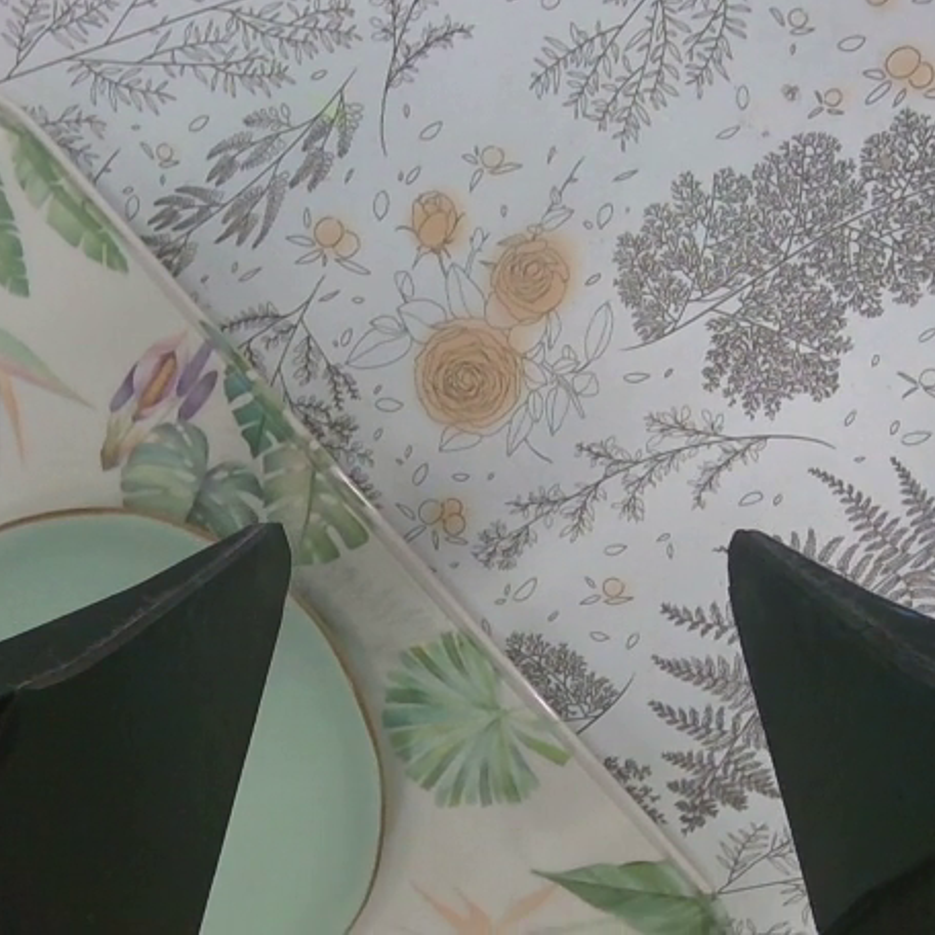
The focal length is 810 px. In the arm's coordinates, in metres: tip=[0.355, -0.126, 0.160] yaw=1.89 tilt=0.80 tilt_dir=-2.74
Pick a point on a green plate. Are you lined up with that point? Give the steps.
Green plate: pixel (298, 862)
Where the gripper would land, going straight down: (542, 466)
Offset right in the picture ≈ -0.087 m
Offset up in the picture ≈ -0.146 m
Picture right, in the arm's axes = (cos(yaw), sin(yaw)) = (cos(1.89), sin(1.89)) = (-0.314, 0.949)
Picture up, in the arm's axes = (-sin(yaw), cos(yaw)) = (-0.949, -0.314)
Move = offset right * picture right + offset up * picture up = -0.087 * (-0.314, 0.949) + (-0.146) * (-0.949, -0.314) = (0.166, -0.037) m
Goal = tip + move = (0.355, -0.126) + (0.166, -0.037) = (0.521, -0.163) m
Length of the move = sqrt(0.166^2 + (-0.037)^2) = 0.170 m
Lined up (within 0.02 m)? 0.170 >= 0.02, so no
